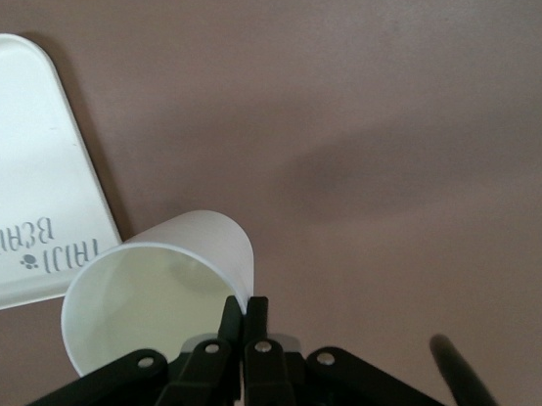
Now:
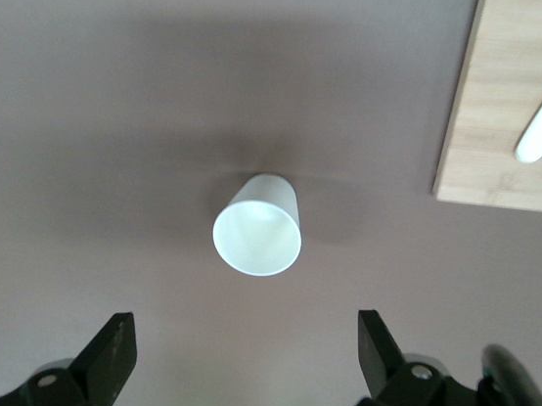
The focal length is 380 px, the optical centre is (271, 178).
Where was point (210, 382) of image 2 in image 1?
out of view
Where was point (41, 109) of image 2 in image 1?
[298, 197]
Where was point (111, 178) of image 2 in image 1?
[398, 252]
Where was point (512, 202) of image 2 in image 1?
out of view
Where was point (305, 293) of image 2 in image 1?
out of view
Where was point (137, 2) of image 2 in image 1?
[408, 22]
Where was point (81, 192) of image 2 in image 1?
[361, 284]
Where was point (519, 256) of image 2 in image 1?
out of view
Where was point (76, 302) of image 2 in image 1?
out of view
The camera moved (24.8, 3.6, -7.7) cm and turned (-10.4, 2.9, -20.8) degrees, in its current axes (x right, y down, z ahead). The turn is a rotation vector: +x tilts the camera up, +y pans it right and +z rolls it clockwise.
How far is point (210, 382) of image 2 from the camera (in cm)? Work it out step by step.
In image 1: out of view, so can't triangulate
Depth by eye ~ 52.4 cm
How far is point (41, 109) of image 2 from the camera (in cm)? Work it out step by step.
In image 1: (298, 197)
Lens distortion: small
With the camera's turn undone = (298, 197) rotated by (10.4, -2.9, 20.8) degrees = (283, 134)
Parallax in x = 283 - 41 = 242 px
Pixels from centre = 283 - 271 = 12 px
Depth = (focal length * move right - pixels from centre * move ahead) / parallax = (380 * 24.8 - 12 * (-7.7)) / 242 = (9424 - (-92.4)) / 242 = 9516.4 / 242 = 39.3 cm
